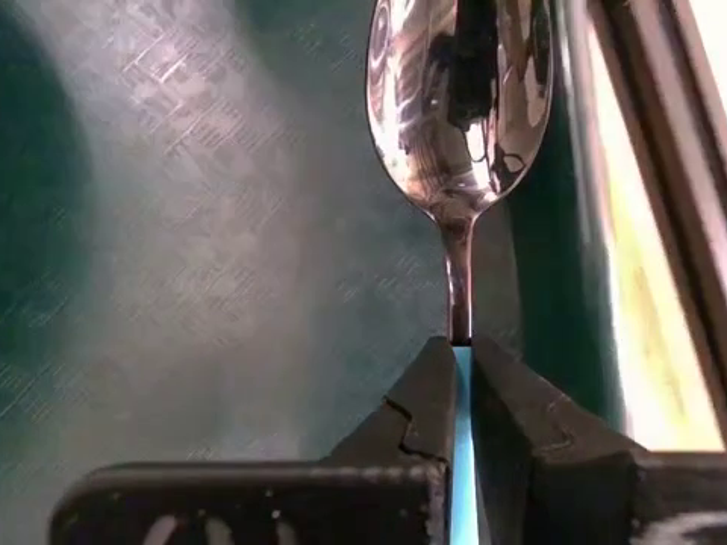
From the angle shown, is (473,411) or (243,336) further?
(243,336)

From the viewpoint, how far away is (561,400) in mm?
72

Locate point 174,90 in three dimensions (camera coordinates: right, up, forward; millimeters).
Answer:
(-57, 55, 154)

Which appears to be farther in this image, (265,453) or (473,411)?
(265,453)

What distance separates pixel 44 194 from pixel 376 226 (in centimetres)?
9.5

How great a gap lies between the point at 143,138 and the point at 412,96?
0.090 metres

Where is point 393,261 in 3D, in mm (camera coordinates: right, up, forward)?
(9, 3, 149)

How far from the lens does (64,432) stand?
0.452 ft

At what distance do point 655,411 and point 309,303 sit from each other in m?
0.113

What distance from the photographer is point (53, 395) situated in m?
0.139

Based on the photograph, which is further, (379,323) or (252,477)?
(379,323)

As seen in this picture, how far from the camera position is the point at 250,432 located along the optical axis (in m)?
0.140

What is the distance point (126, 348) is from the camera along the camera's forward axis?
142mm

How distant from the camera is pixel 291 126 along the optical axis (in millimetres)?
154

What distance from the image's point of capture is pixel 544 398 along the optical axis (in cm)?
7.3

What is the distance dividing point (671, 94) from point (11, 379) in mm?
217

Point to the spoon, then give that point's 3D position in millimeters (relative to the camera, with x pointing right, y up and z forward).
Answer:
(461, 91), at (20, 37, 98)

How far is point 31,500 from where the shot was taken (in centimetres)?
13.5
